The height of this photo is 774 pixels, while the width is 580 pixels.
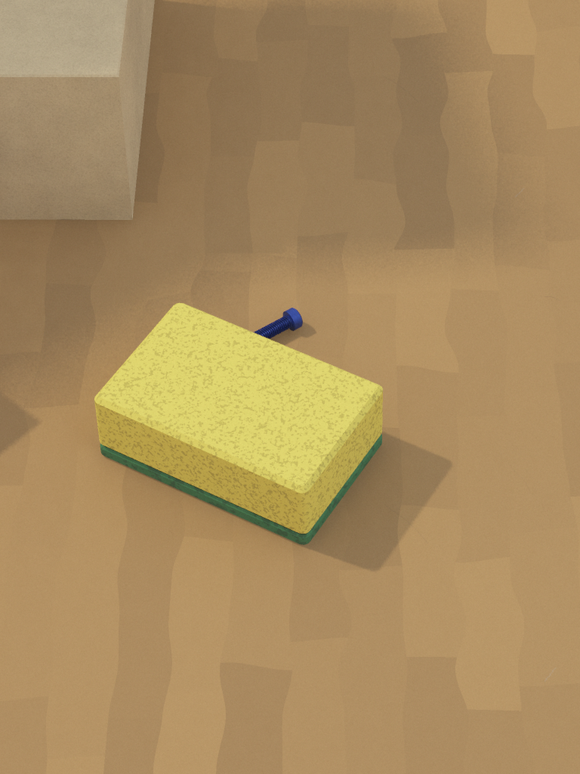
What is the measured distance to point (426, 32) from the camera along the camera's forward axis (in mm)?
1119

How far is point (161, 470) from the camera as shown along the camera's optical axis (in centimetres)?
92.2

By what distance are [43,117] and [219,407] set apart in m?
0.168

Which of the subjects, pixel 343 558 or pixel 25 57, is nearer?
pixel 343 558

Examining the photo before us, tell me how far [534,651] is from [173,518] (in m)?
0.155

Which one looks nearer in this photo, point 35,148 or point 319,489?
point 319,489

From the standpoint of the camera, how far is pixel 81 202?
40.34 inches

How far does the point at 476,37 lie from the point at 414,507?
0.299 m

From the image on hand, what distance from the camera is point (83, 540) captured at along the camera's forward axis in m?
0.909

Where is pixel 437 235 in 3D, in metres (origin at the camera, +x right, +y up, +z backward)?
(0.066, 0.068, -1.023)

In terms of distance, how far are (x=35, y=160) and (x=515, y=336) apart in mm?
225

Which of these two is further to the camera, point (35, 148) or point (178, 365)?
point (35, 148)

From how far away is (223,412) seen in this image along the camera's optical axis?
90.7 centimetres

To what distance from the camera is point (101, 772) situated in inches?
32.91

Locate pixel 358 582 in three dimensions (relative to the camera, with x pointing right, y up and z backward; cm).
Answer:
(2.7, -7.6, -89.3)

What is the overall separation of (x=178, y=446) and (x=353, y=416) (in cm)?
7.0

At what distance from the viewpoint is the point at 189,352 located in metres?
0.929

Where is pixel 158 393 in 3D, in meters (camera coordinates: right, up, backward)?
(-0.053, -0.003, -0.914)

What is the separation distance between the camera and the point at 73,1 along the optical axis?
3.294ft

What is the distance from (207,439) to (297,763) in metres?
0.136

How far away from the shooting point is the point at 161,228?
40.51 inches
